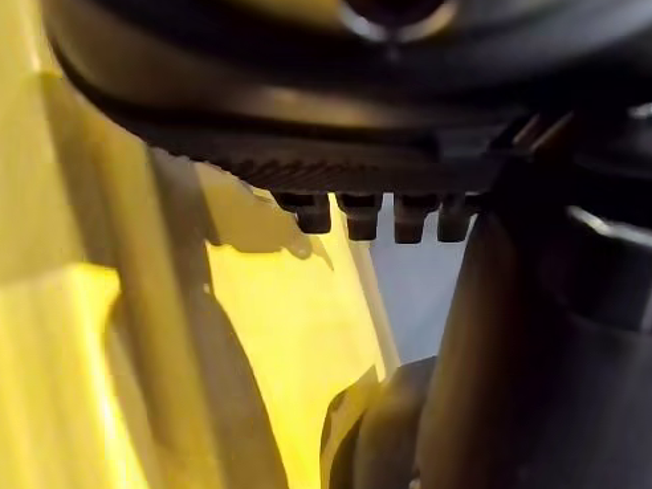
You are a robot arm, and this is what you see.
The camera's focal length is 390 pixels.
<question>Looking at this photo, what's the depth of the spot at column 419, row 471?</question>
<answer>roughly 7 centimetres</answer>
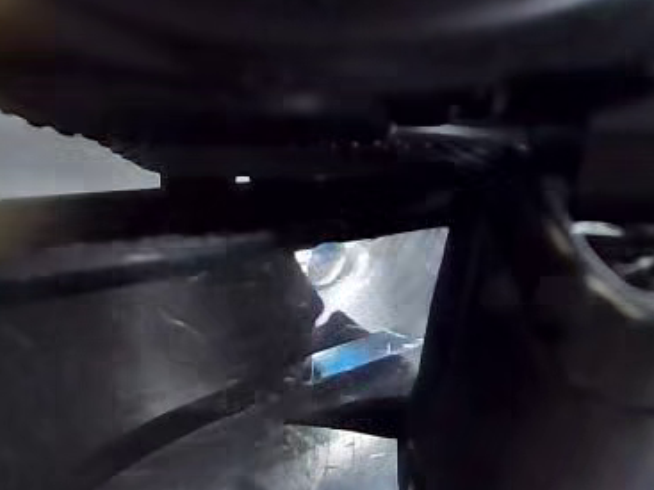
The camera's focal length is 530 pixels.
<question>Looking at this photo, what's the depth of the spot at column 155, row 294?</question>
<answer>roughly 7 centimetres</answer>
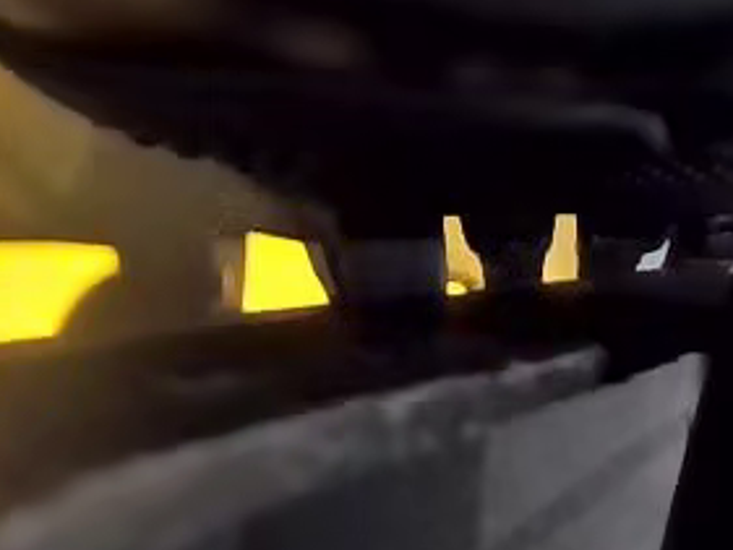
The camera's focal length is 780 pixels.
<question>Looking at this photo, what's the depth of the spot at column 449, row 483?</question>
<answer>roughly 7 centimetres</answer>
